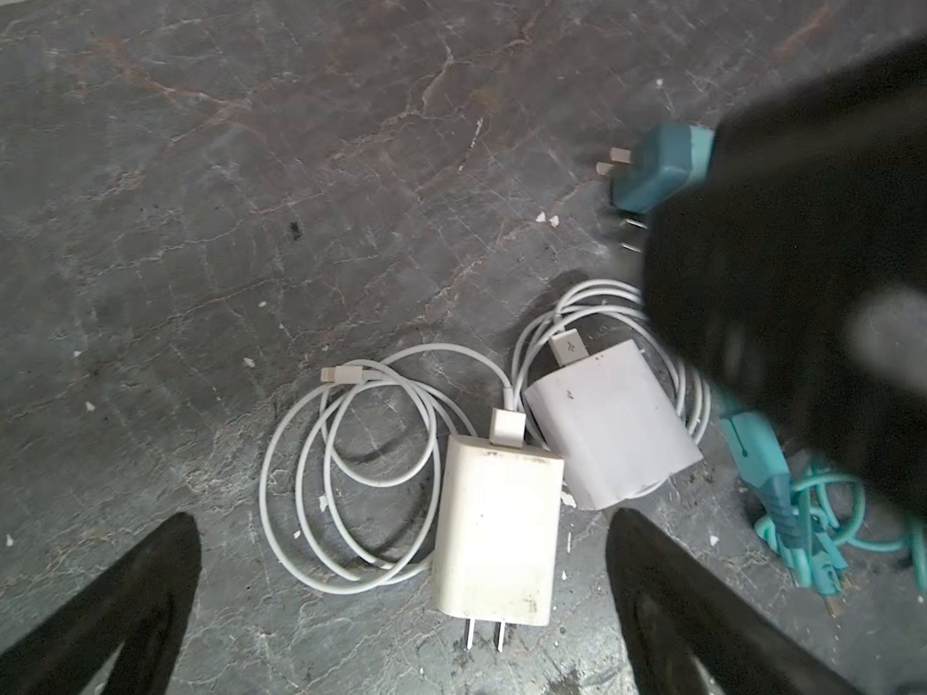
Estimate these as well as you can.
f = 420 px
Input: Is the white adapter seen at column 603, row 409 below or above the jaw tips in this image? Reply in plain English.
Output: In the image, the white adapter seen at column 603, row 409 is above the jaw tips.
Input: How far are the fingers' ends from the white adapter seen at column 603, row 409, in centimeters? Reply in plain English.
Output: The white adapter seen at column 603, row 409 is located 11.4 cm from the end effector's fingertips.
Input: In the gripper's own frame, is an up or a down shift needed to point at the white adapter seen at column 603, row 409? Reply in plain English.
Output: In gripper coordinates, the vertical direction toward the white adapter seen at column 603, row 409 is down.
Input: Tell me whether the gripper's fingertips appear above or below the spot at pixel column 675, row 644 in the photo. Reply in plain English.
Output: The gripper's fingertips appear above the spot at pixel column 675, row 644 in the photo.
